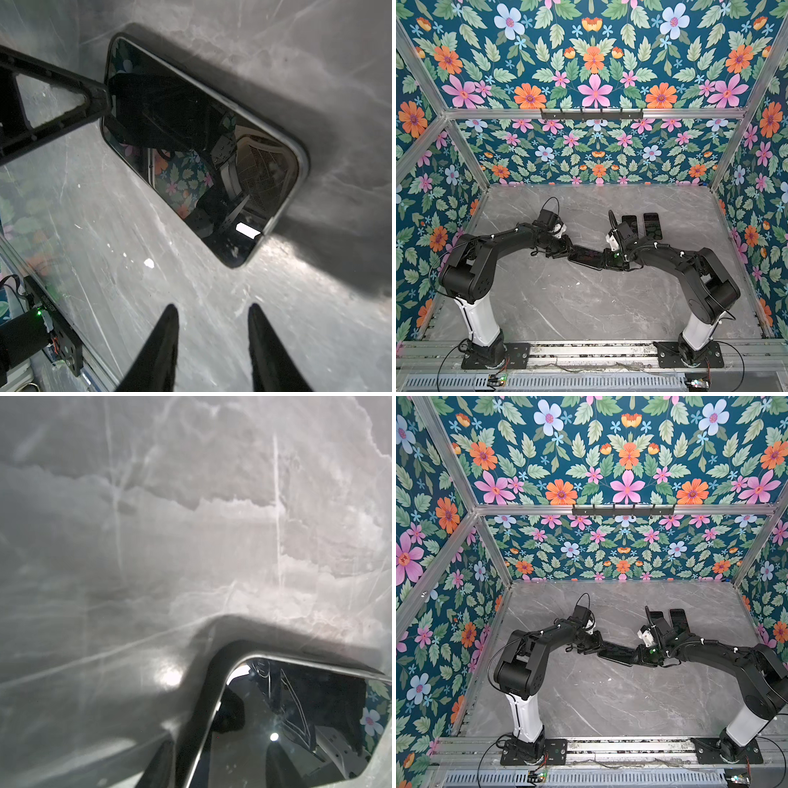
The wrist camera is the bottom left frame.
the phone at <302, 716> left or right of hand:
Right
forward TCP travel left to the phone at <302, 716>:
0.02 m
